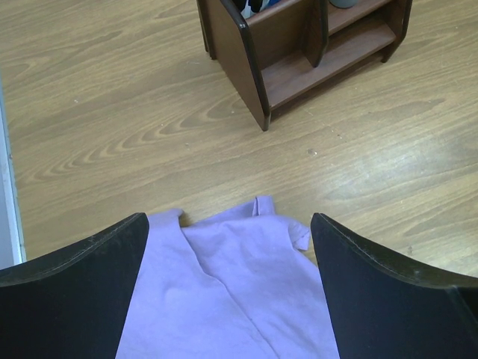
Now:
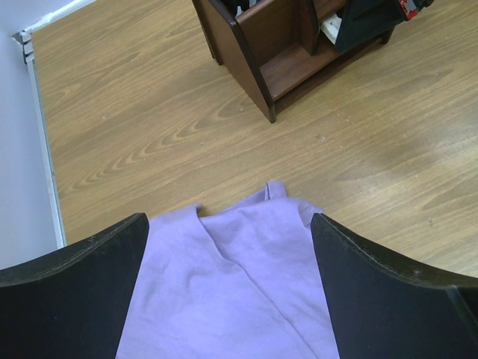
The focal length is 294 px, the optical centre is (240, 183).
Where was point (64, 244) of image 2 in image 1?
[20, 240]
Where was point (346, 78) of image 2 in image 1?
[343, 93]
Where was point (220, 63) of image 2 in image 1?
[213, 58]
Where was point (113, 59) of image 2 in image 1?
[90, 34]
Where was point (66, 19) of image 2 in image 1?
out of view
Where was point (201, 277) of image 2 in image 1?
[178, 290]
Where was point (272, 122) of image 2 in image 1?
[264, 130]
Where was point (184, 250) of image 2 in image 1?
[162, 261]
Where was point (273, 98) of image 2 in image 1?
[271, 107]
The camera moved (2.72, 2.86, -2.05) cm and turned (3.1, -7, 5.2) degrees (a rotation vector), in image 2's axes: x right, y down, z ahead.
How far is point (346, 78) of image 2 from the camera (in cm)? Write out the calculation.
Match in image 1: (343, 93)
Lens distortion: small
With the camera's turn undone = (343, 93) rotated by (-3.1, 7, -5.2) degrees = (375, 95)
Disparity in x = 375 − 346 = 29 px
Pixels from centre = 375 − 240 = 135 px
Depth = (focal length × move right − pixels from centre × move ahead) / disparity = (294 × 2.72 − 135 × (-2.05)) / 29 = (799.68 − (-276.75)) / 29 = 1076.43 / 29 = 37.1 cm
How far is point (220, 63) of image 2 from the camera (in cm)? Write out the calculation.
Match in image 1: (213, 58)
Lens distortion: small
With the camera's turn undone = (213, 58) rotated by (-3.1, 7, -5.2) degrees = (239, 78)
Disparity in x = 239 − 220 = 19 px
Pixels from centre = 239 − 240 = -1 px
Depth = (focal length × move right − pixels from centre × move ahead) / disparity = (294 × 2.72 − (-1) × (-2.05)) / 19 = (799.68 − 2.05) / 19 = 797.63 / 19 = 42.0 cm
